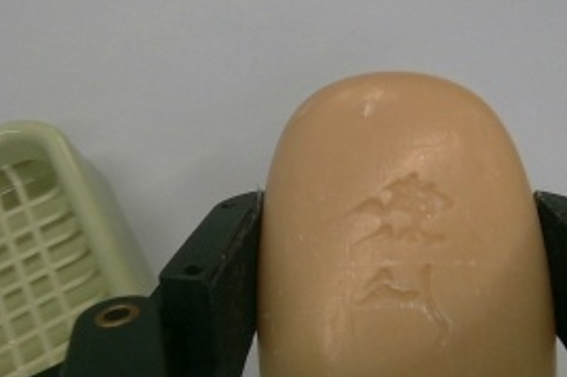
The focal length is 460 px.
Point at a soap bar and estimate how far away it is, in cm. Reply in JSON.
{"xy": [407, 325], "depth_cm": 7.4}
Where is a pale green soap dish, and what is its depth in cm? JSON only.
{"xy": [20, 245], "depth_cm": 16.4}
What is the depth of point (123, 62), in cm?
22.7
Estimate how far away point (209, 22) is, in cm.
24.2
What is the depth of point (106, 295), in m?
0.156
